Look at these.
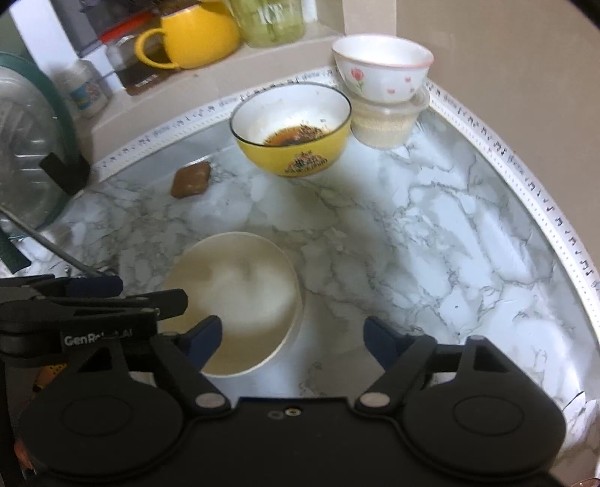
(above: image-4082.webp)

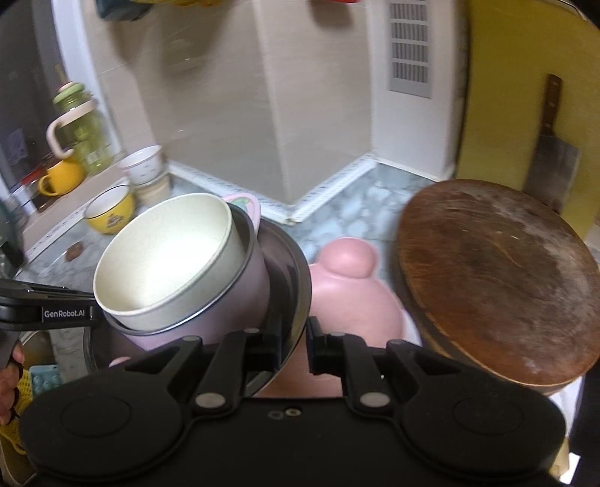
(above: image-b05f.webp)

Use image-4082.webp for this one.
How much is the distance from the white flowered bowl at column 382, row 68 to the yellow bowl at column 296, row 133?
14.5 centimeters
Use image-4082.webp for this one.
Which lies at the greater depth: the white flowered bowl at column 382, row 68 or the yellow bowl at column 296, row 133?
The yellow bowl is the farther one.
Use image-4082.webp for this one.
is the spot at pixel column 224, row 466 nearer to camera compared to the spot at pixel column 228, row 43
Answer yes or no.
yes
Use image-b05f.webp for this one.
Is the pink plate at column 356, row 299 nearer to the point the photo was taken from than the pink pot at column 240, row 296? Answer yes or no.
no
